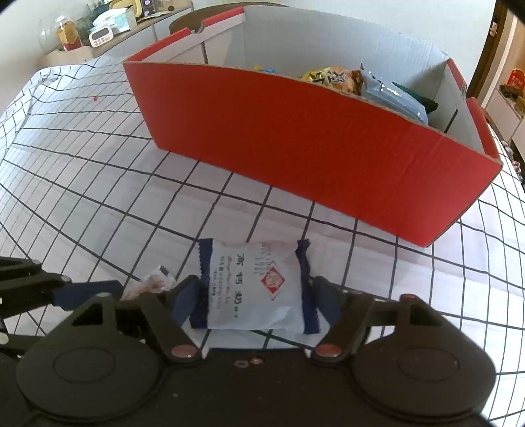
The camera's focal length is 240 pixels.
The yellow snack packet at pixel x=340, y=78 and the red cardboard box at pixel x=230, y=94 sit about 11 centimetres from each other.
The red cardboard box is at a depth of 13 centimetres.
